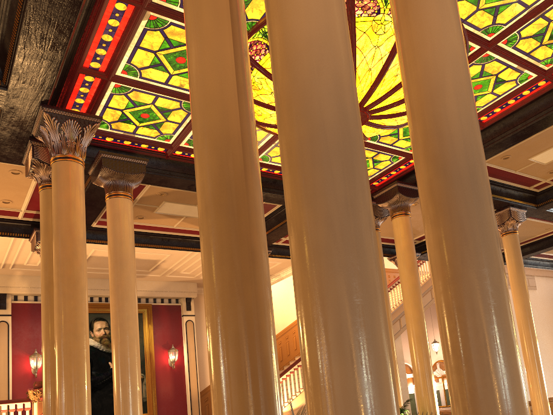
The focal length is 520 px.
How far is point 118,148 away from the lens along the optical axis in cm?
810

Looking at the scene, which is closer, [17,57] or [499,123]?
[17,57]

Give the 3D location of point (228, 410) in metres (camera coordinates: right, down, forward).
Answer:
(-0.22, 0.95, 2.38)

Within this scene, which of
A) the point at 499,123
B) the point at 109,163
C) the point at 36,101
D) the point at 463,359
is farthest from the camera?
the point at 499,123

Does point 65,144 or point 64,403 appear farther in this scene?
point 65,144

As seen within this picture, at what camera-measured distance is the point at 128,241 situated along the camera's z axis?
748 cm

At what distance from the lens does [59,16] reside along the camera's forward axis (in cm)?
536

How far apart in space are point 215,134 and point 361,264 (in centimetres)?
130

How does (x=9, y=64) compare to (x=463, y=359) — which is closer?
(x=463, y=359)

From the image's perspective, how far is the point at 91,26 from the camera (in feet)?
19.2

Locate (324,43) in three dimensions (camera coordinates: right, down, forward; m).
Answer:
(0.19, -0.64, 2.24)

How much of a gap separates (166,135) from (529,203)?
794 cm

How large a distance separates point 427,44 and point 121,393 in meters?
5.71

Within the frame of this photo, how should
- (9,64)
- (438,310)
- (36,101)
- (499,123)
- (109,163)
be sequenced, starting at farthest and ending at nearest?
1. (499,123)
2. (109,163)
3. (36,101)
4. (9,64)
5. (438,310)

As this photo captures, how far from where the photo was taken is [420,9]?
2.86 meters

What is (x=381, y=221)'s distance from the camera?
10278mm

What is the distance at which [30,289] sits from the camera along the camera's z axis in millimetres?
13884

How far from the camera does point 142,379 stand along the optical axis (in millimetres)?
14701

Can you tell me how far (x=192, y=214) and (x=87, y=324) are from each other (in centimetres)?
499

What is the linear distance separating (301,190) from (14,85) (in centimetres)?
520

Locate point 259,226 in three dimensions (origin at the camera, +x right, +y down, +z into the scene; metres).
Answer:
(-0.08, 0.10, 2.79)

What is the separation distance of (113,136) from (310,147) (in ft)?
20.4

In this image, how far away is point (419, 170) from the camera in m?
2.67
